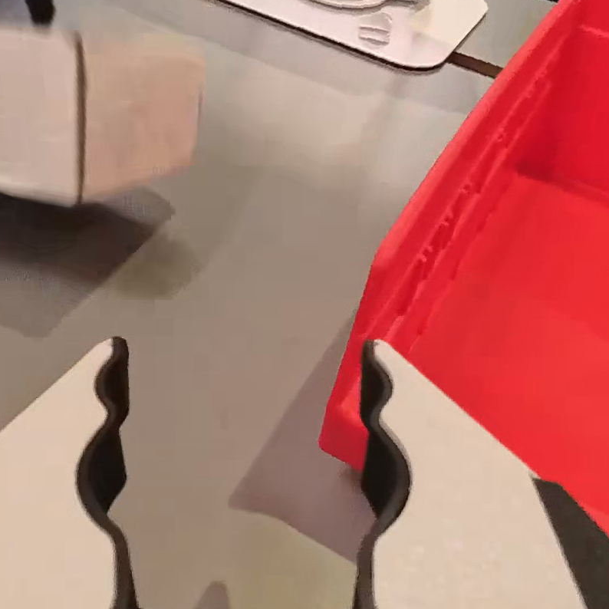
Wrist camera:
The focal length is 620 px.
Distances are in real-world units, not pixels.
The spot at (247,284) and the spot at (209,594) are 6.1 inches apart.
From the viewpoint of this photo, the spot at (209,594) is 7.7 inches away.
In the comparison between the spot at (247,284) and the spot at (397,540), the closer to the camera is the spot at (397,540).
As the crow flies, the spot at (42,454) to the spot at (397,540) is 2.2 inches.
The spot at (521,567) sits 3.0 inches from the camera.
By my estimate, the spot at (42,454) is 3.5 inches from the camera.
